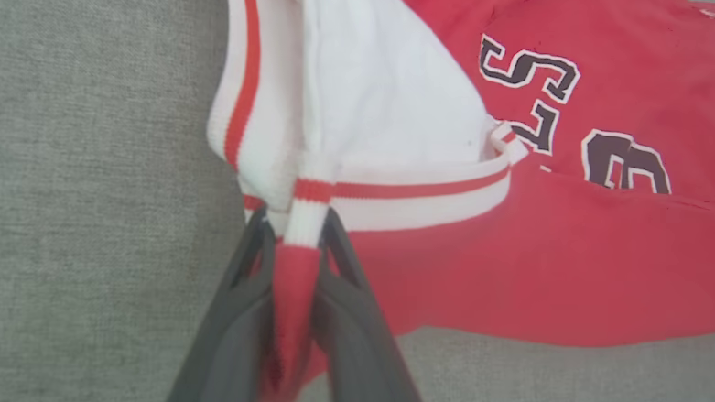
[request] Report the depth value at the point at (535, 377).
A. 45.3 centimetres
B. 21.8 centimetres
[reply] B
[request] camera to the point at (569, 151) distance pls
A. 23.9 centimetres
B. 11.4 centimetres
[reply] A
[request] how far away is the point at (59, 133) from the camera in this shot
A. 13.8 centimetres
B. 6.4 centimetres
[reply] A
